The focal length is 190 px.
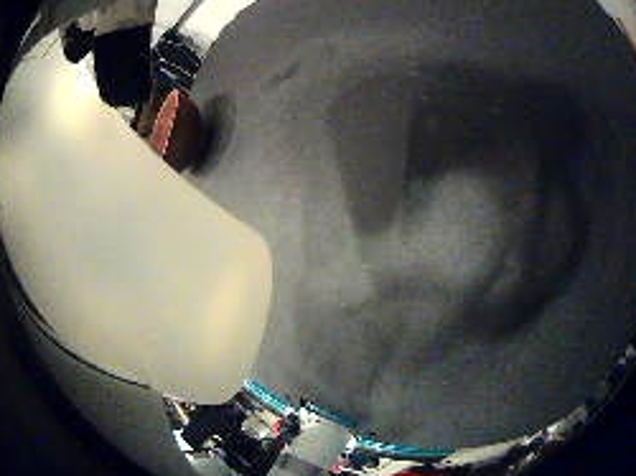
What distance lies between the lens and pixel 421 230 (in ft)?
0.554

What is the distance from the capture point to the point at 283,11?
0.231 meters

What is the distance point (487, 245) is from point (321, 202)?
174mm

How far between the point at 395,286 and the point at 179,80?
4.509 feet

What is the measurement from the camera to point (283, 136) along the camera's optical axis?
23.8cm

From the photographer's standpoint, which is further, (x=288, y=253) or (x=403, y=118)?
(x=288, y=253)

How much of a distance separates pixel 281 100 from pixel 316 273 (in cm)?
24.9

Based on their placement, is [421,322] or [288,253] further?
[288,253]

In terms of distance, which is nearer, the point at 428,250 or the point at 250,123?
the point at 428,250

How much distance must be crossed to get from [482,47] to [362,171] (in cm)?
21.5

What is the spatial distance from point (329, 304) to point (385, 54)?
0.307 m

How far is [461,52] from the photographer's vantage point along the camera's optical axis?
110 millimetres

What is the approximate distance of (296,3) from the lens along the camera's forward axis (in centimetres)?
21.4

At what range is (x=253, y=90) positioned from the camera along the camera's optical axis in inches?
10.61

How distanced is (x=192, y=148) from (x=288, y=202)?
280 mm

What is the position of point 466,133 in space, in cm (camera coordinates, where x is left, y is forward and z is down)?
(-14.1, 13.2, -8.8)

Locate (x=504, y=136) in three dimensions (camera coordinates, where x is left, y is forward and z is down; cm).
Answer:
(-17.5, 11.2, -7.8)

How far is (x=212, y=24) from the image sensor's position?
14.88 inches

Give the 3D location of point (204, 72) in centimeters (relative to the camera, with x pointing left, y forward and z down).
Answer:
(37.8, 40.4, -47.7)

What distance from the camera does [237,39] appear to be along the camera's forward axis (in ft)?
1.019

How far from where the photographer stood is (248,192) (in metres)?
0.275
